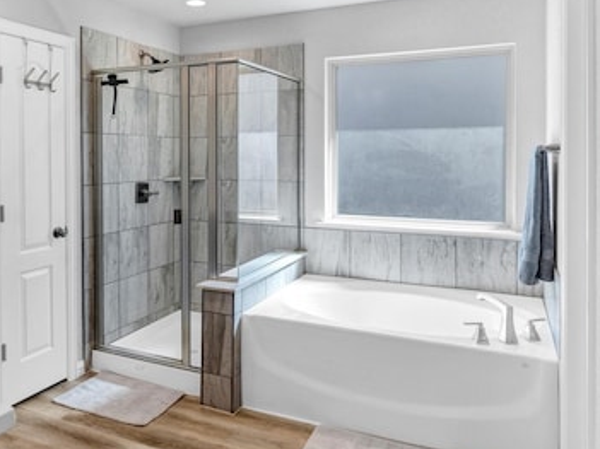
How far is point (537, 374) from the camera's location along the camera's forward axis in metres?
2.56

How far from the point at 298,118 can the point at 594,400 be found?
256 centimetres

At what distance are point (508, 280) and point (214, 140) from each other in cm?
190

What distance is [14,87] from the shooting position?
2.66 metres

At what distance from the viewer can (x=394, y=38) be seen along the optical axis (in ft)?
11.8

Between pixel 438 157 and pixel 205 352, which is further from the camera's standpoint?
pixel 438 157

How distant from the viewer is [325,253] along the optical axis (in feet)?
12.6

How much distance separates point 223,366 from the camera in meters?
3.01

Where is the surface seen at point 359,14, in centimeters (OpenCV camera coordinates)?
(39, -139, 365)

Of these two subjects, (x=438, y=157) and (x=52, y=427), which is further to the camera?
(x=438, y=157)

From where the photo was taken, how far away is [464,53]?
357cm

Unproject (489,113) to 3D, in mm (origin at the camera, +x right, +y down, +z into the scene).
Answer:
(1161, -701, 3602)

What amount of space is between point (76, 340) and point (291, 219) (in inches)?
62.0

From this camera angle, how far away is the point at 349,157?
388cm

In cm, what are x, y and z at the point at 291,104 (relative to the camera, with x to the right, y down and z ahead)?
(-6, -81, 374)

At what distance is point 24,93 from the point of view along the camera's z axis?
2.73 m

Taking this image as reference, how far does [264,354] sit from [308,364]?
25 cm

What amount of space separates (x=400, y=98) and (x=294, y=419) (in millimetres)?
2101

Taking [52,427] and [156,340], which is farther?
[156,340]

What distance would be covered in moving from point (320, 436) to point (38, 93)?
227cm

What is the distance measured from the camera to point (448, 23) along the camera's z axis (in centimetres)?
349
